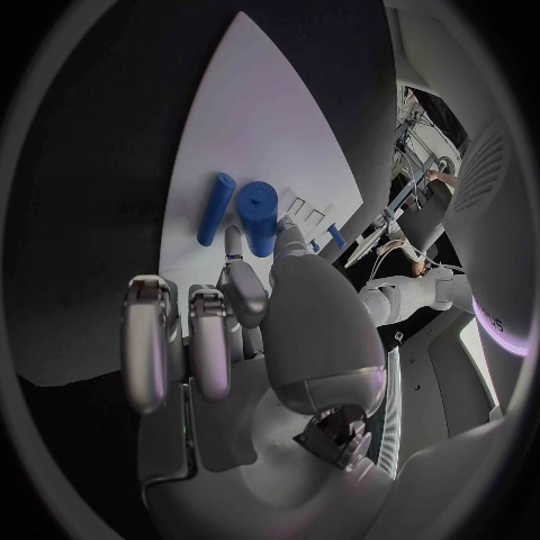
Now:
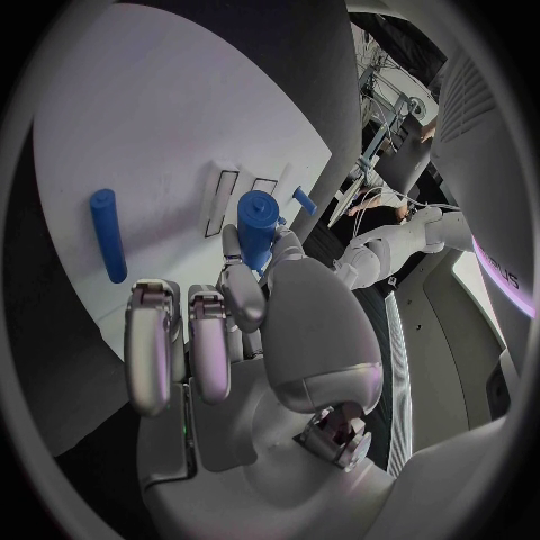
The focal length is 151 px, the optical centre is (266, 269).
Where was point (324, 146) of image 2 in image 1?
[358, 195]
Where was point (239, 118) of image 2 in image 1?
[313, 164]
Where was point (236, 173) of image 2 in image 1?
[303, 202]
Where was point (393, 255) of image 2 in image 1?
[403, 304]
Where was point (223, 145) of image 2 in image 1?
[299, 179]
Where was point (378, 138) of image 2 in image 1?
[404, 193]
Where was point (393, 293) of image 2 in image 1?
[397, 348]
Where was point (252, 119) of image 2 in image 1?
[320, 167]
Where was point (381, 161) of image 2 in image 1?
[405, 215]
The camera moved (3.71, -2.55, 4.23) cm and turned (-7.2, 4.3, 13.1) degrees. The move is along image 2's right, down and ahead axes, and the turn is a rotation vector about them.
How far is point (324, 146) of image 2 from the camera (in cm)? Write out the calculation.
Match in image 1: (358, 195)
Lens distortion: too large to triangulate
Estimated depth ≈ 22.9 cm
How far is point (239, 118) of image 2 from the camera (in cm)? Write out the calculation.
Match in image 1: (313, 164)
Lens distortion: too large to triangulate
Estimated depth ≈ 9.1 cm
